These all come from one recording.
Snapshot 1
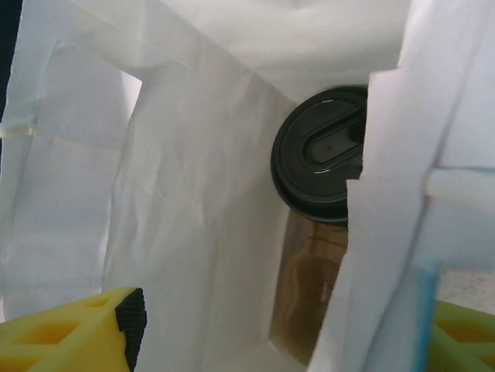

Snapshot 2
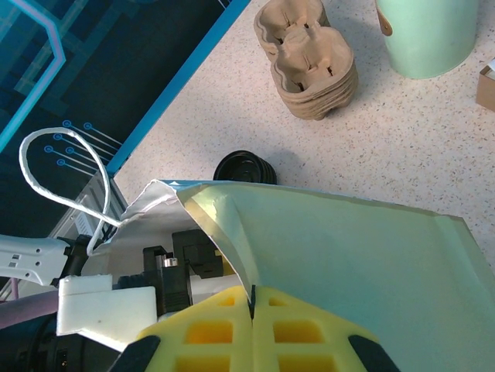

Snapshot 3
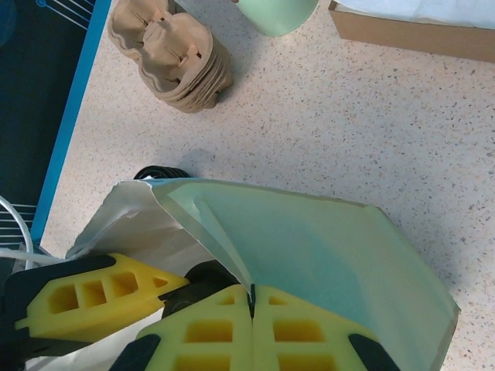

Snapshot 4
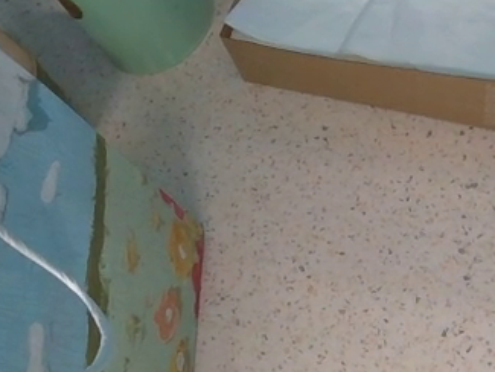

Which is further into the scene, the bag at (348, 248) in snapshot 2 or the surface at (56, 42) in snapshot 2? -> The surface at (56, 42) in snapshot 2.
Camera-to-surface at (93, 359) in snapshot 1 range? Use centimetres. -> 7 cm.
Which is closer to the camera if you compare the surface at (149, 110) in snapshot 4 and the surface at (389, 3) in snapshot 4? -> The surface at (389, 3) in snapshot 4.
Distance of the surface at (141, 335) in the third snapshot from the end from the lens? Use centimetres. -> 6 cm.
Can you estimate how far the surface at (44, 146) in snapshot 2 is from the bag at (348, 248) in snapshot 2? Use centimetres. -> 75 cm.
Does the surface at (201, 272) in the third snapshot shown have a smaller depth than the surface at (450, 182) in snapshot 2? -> Yes.
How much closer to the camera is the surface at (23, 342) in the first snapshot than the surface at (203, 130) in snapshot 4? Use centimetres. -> 41 cm.
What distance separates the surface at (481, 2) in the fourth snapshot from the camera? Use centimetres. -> 39 cm.
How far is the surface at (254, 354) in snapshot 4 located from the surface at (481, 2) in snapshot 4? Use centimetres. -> 27 cm.
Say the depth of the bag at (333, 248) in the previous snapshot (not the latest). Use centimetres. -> 14 cm.
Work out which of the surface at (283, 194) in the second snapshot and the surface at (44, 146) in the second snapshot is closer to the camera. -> The surface at (283, 194) in the second snapshot.
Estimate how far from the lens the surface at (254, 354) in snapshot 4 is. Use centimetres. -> 39 cm.
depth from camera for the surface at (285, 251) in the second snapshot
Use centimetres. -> 12 cm.
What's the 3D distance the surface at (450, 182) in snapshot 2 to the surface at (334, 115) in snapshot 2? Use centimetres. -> 19 cm.
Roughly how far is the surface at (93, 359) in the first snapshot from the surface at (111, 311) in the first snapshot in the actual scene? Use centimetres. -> 1 cm.
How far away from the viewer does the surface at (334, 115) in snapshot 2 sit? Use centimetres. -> 47 cm.
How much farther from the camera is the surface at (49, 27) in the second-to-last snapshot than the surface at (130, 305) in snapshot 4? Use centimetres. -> 32 cm.
